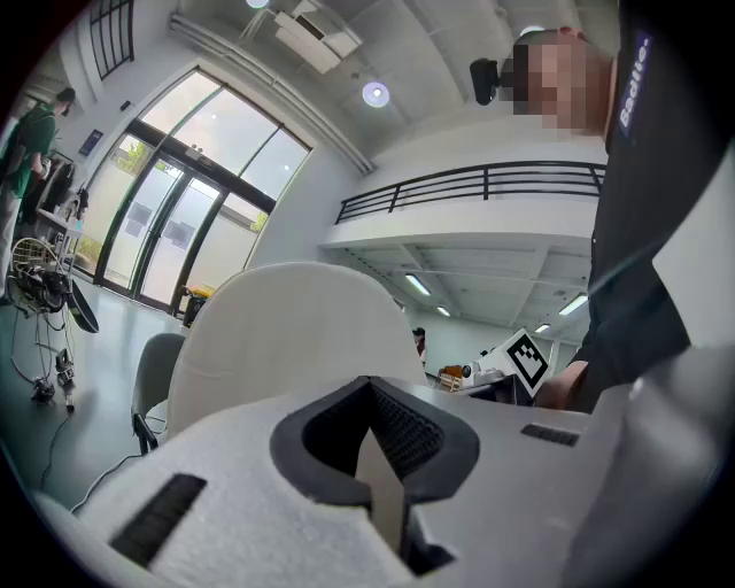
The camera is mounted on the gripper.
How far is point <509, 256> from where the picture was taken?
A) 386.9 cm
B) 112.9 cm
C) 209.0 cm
C
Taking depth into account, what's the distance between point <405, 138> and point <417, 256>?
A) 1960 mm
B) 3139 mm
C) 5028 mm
B
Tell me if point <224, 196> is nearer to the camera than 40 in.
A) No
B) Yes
A
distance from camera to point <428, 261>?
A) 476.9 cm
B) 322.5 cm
B
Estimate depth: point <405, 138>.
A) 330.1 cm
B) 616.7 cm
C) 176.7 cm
A
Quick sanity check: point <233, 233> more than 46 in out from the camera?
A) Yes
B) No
A
